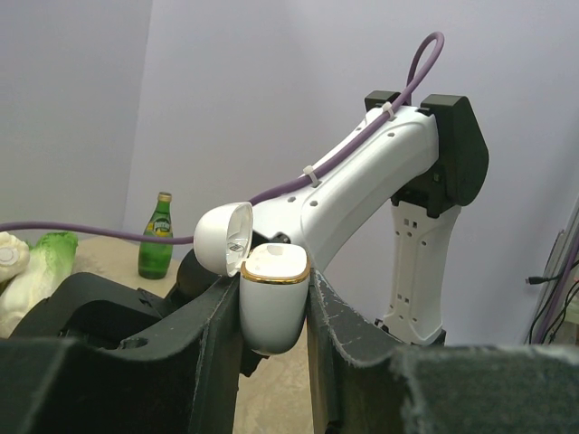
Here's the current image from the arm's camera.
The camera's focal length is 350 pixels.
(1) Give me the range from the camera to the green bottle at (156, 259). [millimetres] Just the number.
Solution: 745
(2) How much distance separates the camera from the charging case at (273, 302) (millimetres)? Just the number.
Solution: 119
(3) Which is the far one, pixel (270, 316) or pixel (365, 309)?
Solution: pixel (365, 309)
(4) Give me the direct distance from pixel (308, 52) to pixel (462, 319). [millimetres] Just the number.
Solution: 669
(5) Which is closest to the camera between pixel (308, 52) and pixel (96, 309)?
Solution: pixel (96, 309)
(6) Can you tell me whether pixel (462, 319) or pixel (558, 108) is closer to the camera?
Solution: pixel (558, 108)
